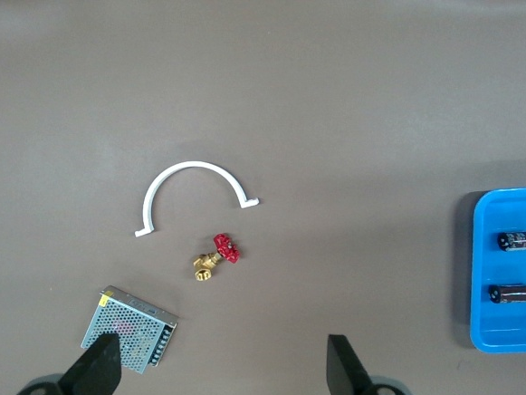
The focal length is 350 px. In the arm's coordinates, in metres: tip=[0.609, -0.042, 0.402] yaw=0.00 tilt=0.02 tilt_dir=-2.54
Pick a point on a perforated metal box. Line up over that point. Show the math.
Perforated metal box: at (145, 326)
Spot straight below the gripper: (243, 234)
Offset right in the image ≈ -0.160 m
Offset up in the image ≈ -0.143 m
Image right, in the arm's axes = (cos(yaw), sin(yaw)) = (cos(0.00), sin(0.00)) = (1.000, 0.000)
Image up, in the arm's axes = (-sin(yaw), cos(yaw)) = (0.000, 1.000)
Move = offset right × image right + offset up × image up = -0.160 × (1.000, 0.000) + (-0.143) × (0.000, 1.000) = (-0.160, -0.143) m
Goal = tip + move = (0.609, -0.042) + (-0.160, -0.143) = (0.449, -0.185) m
Length of the move = √((-0.160)² + (-0.143)²) = 0.215 m
Lined up before the move (within 0.02 m)? 0.215 ≥ 0.02, so no
